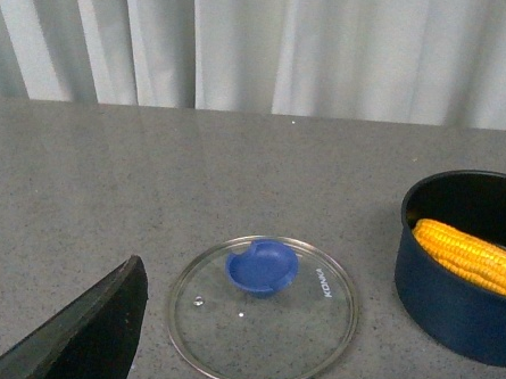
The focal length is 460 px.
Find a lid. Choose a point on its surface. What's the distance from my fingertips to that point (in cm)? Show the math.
Where the fingertips would meet: pixel (322, 275), depth ≈ 10.2 cm
Lid: pixel (246, 335), depth ≈ 37.9 cm
Forward = object depth - fingertip depth = 37.9 - 10.2 = 27.7 cm
Right of the fingertips ≈ -3.9 cm
Down from the fingertips ≈ 10.9 cm
Straight-line distance = √(forward² + right² + down²) = √(27.7² + (-3.9)² + 10.9²) = 30.0 cm
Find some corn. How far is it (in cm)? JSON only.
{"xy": [473, 258], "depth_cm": 37.5}
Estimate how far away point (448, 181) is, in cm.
44.7
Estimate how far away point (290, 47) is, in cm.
67.7
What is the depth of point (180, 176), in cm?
59.4
